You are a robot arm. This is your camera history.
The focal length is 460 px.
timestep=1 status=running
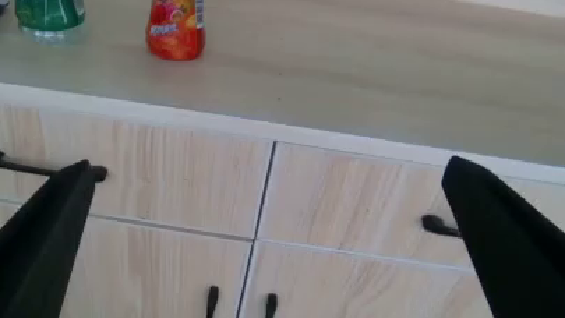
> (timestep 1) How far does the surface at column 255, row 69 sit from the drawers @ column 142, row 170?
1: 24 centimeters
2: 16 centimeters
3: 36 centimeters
2
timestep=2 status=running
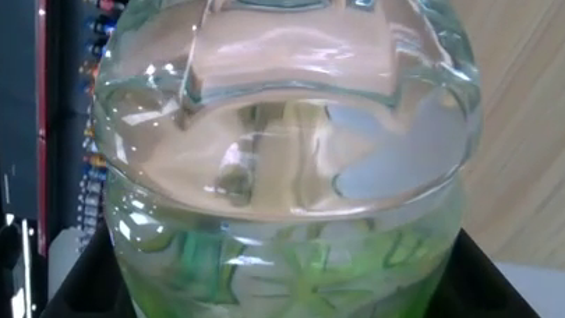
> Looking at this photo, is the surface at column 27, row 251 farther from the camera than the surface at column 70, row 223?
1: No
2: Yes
2
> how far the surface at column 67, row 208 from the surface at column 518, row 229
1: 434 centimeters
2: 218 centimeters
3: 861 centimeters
2
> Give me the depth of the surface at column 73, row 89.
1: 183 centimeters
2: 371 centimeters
1
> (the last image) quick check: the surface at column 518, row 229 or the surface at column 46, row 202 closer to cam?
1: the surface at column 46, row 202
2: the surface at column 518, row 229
2
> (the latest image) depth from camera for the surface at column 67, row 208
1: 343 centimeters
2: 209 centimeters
2
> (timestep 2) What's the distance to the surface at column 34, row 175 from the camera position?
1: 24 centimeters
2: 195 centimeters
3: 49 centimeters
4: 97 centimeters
2
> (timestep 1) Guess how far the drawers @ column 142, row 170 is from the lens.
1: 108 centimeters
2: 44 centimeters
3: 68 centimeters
2
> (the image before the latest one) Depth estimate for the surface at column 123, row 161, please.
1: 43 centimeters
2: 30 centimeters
1
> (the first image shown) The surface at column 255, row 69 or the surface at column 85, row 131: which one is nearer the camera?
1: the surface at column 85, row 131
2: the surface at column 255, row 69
1
